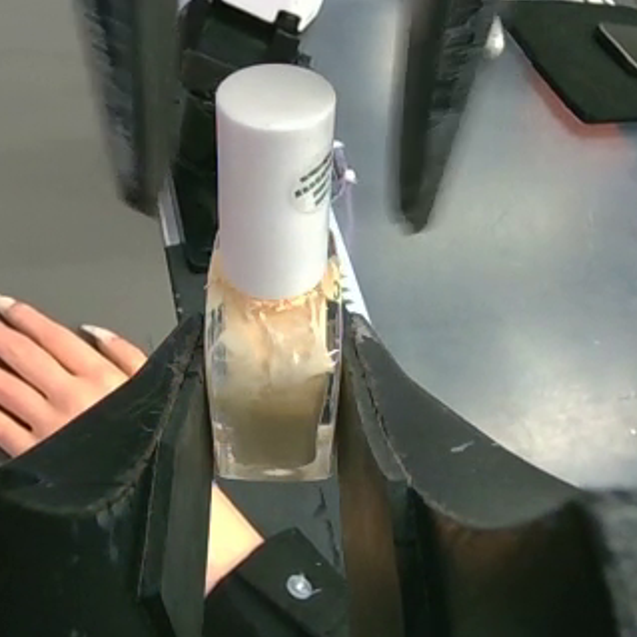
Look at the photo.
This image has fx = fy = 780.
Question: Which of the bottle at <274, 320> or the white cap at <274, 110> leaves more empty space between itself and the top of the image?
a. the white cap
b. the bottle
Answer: b. the bottle

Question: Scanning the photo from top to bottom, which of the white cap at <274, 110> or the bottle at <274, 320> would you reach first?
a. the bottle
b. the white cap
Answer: b. the white cap

